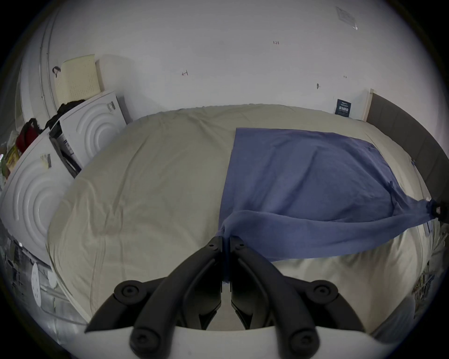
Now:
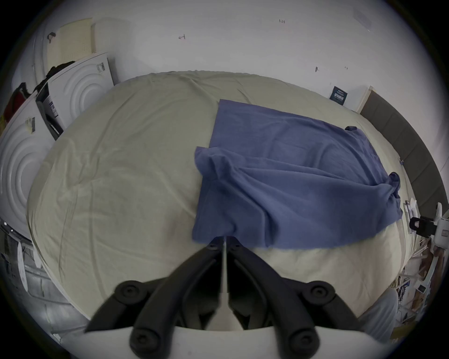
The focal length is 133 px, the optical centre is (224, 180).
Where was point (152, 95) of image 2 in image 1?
[165, 141]
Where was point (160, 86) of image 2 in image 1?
[171, 130]
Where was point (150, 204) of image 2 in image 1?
[180, 261]
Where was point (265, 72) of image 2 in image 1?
[268, 99]
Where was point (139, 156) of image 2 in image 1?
[163, 214]
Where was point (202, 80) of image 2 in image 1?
[211, 120]
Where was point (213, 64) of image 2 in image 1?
[218, 98]
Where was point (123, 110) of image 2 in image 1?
[139, 158]
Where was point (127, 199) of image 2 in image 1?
[157, 255]
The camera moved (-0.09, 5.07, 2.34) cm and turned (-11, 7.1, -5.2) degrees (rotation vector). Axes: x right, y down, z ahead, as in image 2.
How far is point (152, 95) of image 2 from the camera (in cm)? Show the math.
Match in image 1: (165, 141)
Lens distortion: too large to triangulate
Estimated depth ≈ 35.4 cm
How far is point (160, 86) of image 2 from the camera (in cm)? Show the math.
Match in image 1: (171, 130)
Lens distortion: too large to triangulate
Estimated depth ≈ 41.3 cm
